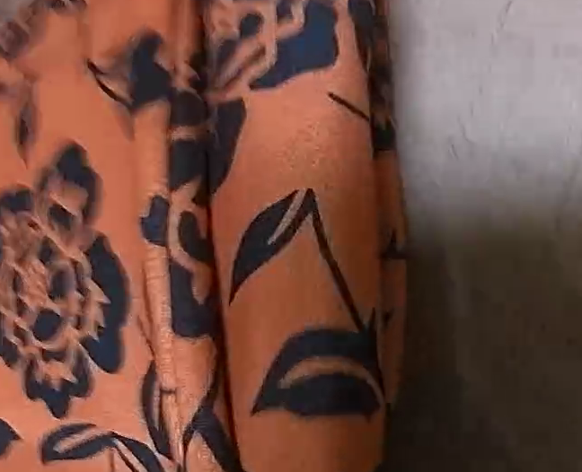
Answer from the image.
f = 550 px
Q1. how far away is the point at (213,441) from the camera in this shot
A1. 9.3 cm.

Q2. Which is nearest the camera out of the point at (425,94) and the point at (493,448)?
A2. The point at (493,448).

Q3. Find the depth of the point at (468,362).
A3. 14.1 cm.

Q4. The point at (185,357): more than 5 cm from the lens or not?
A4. Yes.

